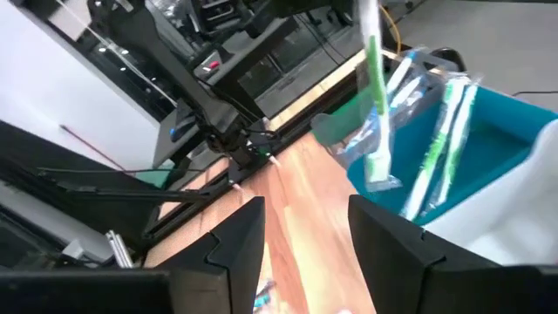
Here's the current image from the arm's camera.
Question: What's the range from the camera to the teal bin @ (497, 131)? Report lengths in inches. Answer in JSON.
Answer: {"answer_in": 12.9}

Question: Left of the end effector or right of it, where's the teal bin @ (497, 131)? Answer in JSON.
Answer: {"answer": "right"}

